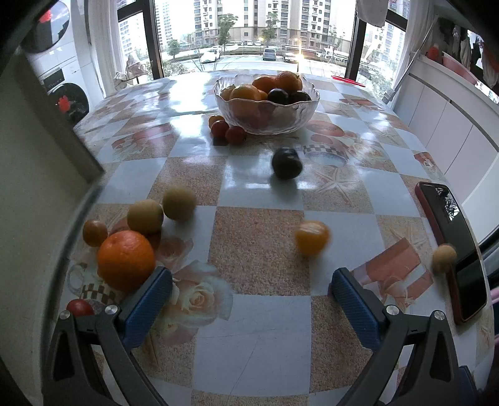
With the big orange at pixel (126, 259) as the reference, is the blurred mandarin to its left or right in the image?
right

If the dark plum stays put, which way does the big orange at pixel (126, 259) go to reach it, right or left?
right

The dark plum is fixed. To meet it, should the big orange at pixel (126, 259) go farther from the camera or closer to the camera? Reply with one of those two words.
farther

